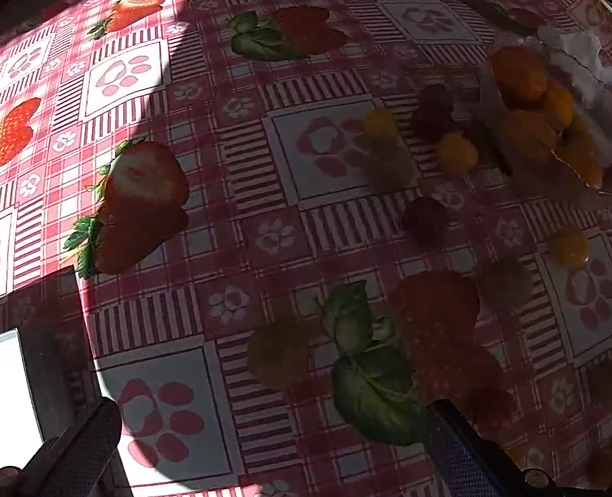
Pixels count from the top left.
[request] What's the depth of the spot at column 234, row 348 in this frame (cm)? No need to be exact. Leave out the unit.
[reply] 16
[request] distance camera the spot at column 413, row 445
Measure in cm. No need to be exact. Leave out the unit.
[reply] 14
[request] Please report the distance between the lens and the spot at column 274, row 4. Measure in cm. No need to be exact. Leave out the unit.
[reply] 26
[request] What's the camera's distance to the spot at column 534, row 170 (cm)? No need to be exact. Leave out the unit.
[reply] 18
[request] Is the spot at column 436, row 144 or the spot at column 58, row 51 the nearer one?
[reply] spot at column 436, row 144
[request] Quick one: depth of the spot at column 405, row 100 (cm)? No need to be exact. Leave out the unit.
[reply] 22
